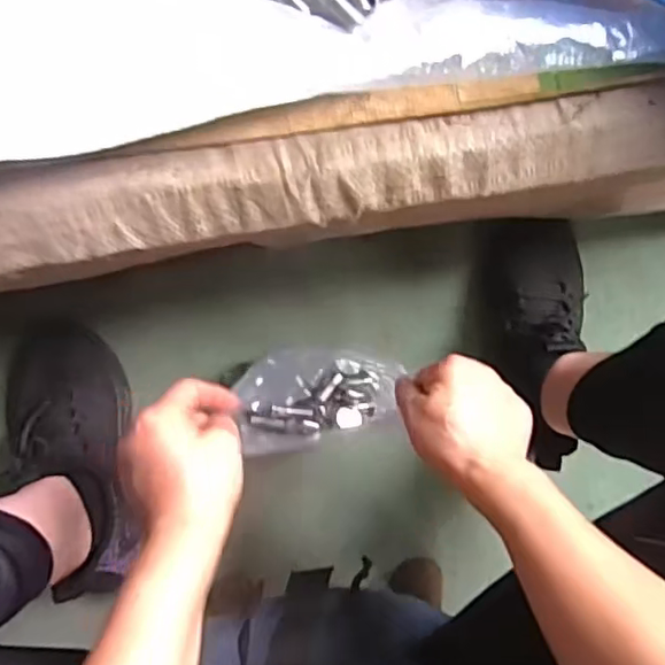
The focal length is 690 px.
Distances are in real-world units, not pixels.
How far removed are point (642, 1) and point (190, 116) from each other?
0.854ft

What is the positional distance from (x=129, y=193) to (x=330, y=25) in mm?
141

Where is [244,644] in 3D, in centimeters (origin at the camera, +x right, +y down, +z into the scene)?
(-5.3, 19.4, 45.6)

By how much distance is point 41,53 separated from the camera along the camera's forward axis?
1.162 ft

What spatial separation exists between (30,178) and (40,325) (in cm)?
37.4

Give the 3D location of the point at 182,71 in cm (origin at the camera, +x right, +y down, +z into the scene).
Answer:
(-7.7, -13.8, 36.1)

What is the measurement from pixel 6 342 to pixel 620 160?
0.589 metres

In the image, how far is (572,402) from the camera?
0.545m

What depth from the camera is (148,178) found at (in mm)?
379

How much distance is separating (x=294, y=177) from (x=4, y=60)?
15.4 cm

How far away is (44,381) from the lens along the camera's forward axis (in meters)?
0.653

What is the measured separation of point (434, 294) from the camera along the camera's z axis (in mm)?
685

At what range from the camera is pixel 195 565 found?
38.2cm

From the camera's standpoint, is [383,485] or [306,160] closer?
[306,160]

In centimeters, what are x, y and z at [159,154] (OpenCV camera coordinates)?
(-9.3, -9.9, 38.2)

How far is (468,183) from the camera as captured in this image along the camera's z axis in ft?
1.335

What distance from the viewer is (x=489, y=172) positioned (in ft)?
1.323

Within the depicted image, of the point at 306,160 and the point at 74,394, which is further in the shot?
the point at 74,394

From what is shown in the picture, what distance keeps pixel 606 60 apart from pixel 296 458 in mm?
478

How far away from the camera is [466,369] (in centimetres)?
44.3
